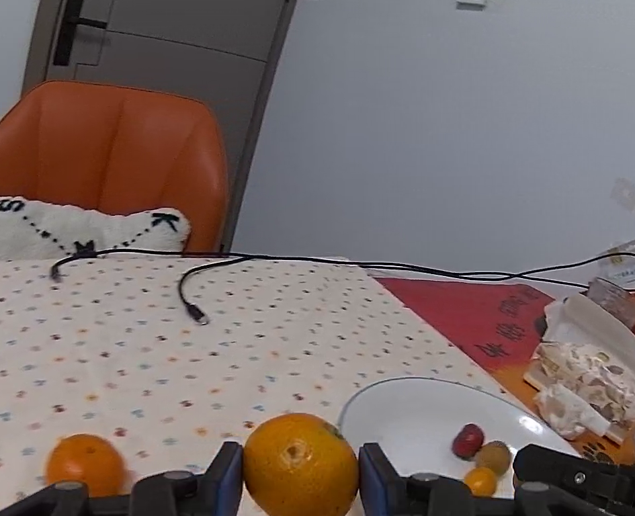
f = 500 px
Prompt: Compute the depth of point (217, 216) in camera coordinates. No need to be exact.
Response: 85 cm

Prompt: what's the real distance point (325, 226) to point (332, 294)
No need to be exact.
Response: 97 cm

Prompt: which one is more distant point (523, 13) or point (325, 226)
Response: point (325, 226)

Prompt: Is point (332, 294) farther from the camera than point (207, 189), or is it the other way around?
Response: point (207, 189)

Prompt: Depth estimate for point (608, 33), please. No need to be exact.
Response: 83 cm

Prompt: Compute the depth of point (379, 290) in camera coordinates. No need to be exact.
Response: 64 cm

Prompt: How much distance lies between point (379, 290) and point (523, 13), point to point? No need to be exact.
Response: 82 cm

